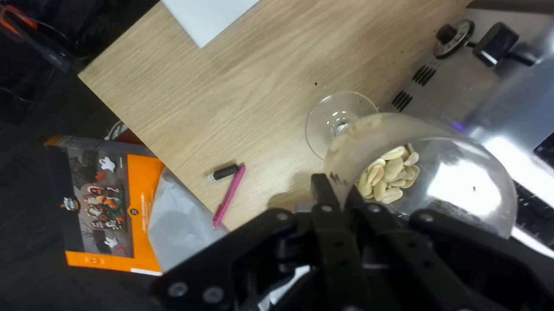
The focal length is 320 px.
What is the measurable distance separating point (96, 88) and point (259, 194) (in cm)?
29.2

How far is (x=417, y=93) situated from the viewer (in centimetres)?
40.4

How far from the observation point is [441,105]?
0.350 metres

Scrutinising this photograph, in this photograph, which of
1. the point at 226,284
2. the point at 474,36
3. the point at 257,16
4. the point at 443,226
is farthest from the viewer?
the point at 257,16

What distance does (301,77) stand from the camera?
45.2 cm

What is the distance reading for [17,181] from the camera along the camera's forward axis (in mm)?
1238

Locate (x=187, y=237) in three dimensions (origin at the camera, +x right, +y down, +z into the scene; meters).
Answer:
(-0.170, 0.153, 0.604)

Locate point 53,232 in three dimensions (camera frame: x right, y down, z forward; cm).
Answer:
(-94.5, 31.8, 134.0)

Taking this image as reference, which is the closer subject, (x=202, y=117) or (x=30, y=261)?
(x=202, y=117)

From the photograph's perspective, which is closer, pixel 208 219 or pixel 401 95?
pixel 401 95

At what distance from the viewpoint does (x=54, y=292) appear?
149.1 centimetres

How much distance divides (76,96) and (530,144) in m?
1.251

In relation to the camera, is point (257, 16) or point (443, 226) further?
point (257, 16)

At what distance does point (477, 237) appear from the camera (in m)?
0.108

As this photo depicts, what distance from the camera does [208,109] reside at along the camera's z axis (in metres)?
0.469

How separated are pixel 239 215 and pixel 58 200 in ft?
1.428

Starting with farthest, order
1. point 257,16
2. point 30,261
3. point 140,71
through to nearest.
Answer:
point 30,261 > point 140,71 > point 257,16

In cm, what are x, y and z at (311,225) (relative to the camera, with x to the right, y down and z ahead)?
(1.3, 2.6, 12.3)

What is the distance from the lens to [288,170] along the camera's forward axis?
519mm

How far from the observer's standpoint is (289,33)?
425mm

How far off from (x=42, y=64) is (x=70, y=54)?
0.057 metres

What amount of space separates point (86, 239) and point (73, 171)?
18.0 centimetres

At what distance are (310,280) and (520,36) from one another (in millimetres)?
339
